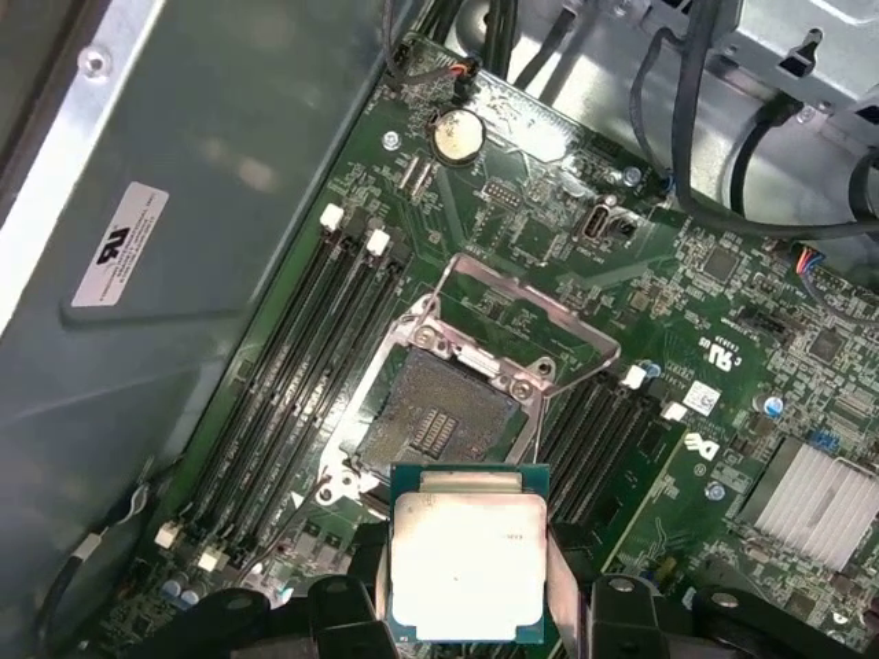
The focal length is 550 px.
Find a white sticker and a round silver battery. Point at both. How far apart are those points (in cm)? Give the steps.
White sticker: pixel (121, 246), depth ≈ 12.0 cm
Round silver battery: pixel (458, 133), depth ≈ 22.0 cm
Gap across the image ≈ 10.0 cm
Depth gap = 22.0 - 12.0 = 10.0 cm
Straight-line distance = √(gap across the image² + depth gap²) = √(10.0² + 10.0²) = 14.1 cm
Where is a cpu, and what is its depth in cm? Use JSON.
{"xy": [466, 558], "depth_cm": 14.5}
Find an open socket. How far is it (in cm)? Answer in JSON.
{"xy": [447, 412], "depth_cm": 23.1}
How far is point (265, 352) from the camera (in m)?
0.23
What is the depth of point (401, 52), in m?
0.22
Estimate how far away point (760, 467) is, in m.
0.24
